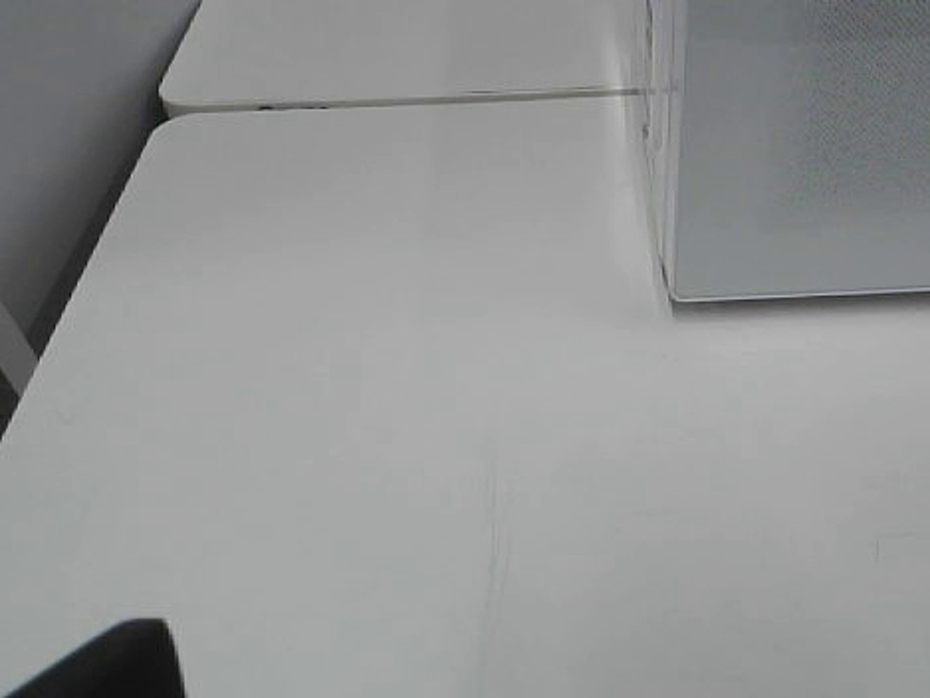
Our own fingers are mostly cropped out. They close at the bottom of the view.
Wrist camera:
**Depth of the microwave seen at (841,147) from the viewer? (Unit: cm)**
The microwave sits about 45.9 cm away.

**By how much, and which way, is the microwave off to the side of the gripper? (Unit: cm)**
Roughly 12.8 cm right.

